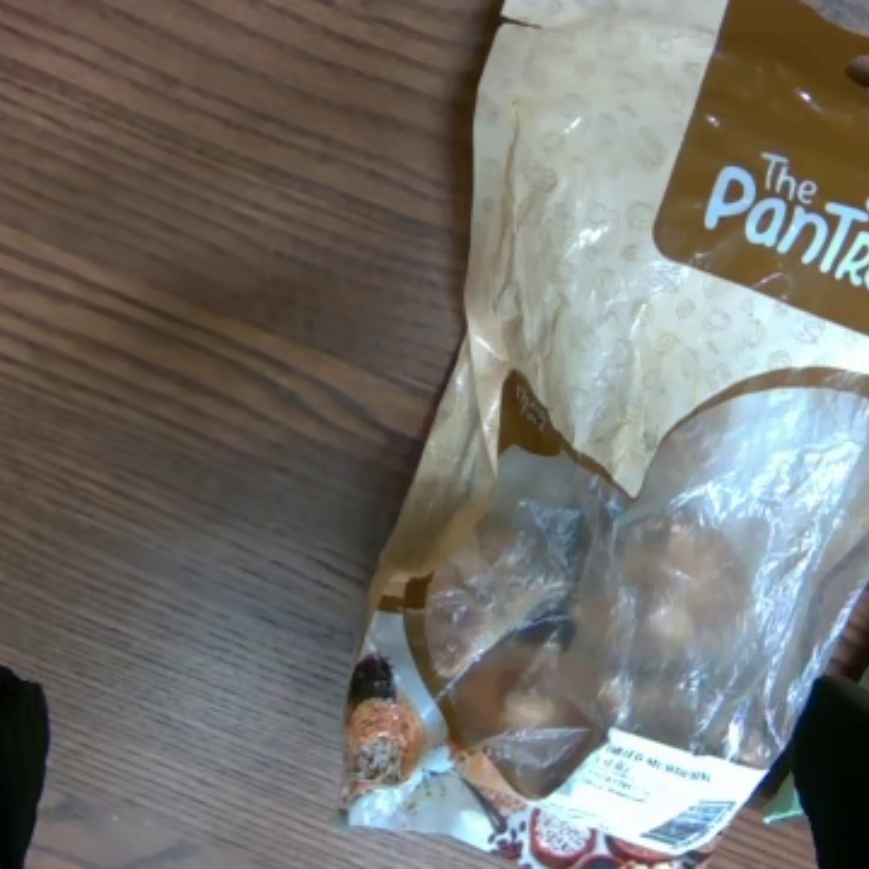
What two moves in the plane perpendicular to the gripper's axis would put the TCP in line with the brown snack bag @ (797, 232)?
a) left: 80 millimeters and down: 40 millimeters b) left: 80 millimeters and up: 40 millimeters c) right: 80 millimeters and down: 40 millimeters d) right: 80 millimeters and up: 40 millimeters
d
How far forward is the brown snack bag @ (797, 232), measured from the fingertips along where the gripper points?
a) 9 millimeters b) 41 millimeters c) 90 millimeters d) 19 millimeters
c
